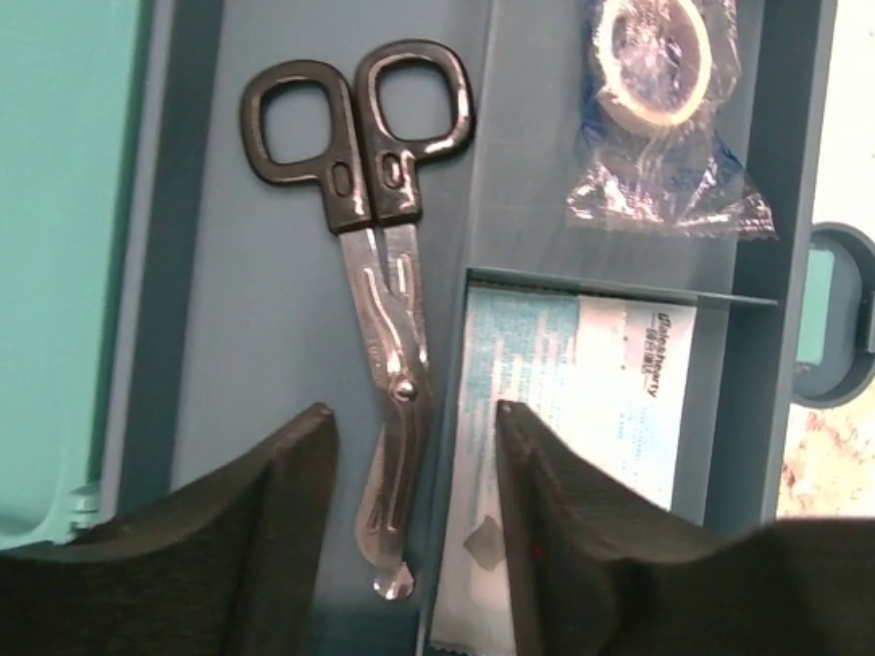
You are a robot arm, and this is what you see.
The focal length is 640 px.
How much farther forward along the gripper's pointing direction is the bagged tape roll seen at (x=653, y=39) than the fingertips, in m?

0.080 meters

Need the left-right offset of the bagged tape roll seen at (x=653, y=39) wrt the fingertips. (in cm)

Right 6.1 centimeters

